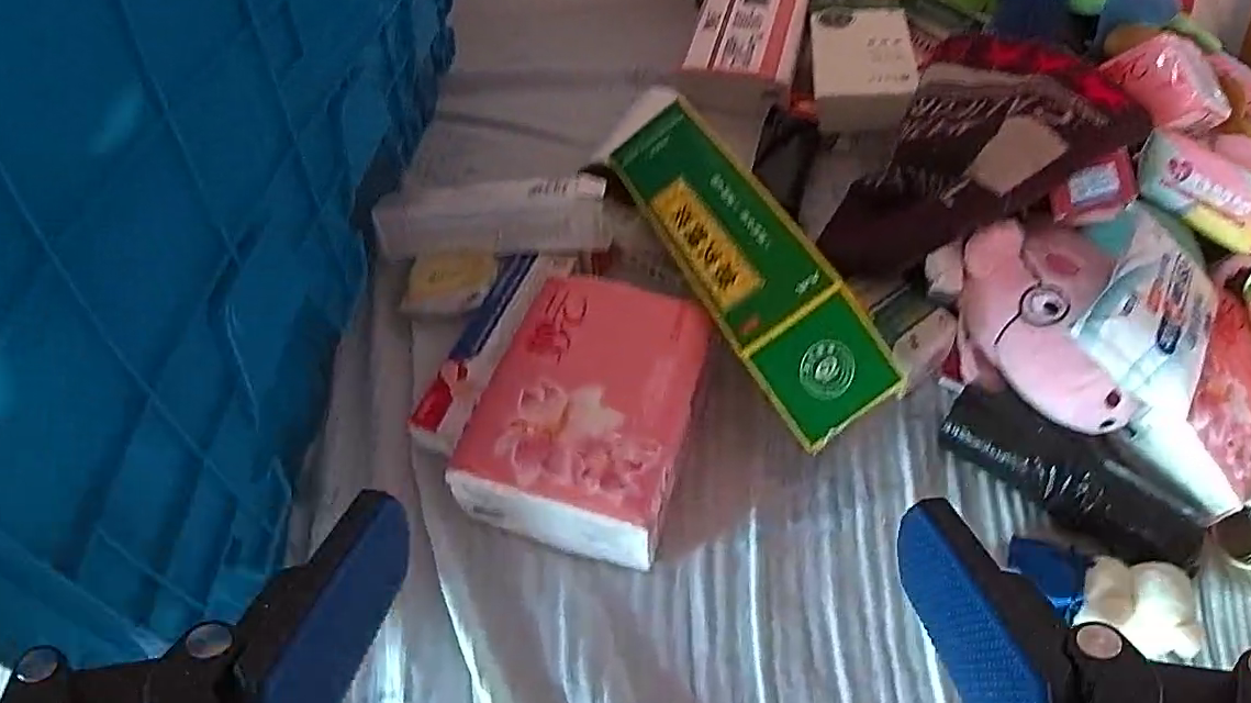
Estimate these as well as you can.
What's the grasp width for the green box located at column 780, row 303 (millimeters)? 54 millimeters
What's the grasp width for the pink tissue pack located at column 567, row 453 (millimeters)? 86 millimeters
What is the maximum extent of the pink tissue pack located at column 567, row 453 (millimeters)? 123 millimeters
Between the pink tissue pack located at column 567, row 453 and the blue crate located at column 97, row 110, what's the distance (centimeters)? 20.2 centimeters
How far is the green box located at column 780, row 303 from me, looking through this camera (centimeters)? 28.3 centimeters
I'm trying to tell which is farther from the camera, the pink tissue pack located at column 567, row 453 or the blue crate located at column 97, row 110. the pink tissue pack
